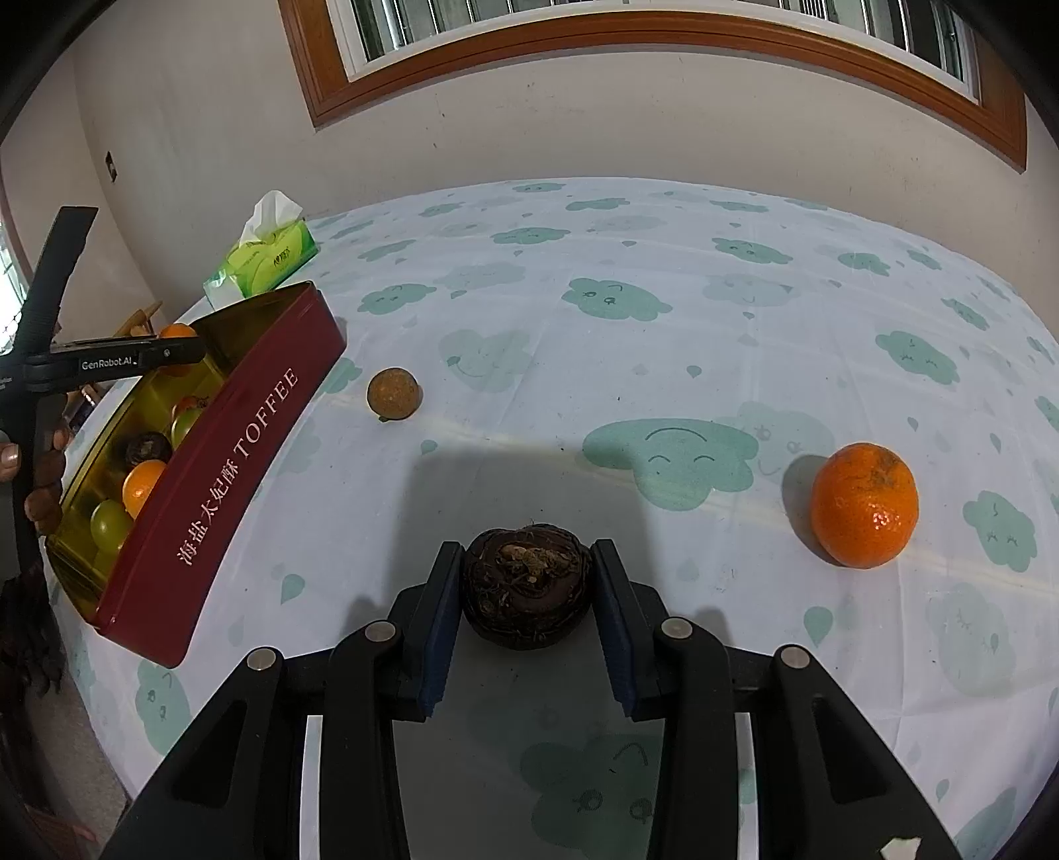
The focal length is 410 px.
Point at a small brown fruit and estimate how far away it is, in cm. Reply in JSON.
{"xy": [392, 394], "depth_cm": 17.6}
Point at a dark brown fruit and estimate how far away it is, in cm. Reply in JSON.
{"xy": [527, 583], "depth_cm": 10.0}
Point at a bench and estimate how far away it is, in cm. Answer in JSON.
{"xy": [662, 318], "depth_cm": 20.8}
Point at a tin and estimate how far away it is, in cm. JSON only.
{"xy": [219, 450], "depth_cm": 15.2}
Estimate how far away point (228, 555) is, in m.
0.151
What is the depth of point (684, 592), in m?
0.115
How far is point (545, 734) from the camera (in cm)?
9.4
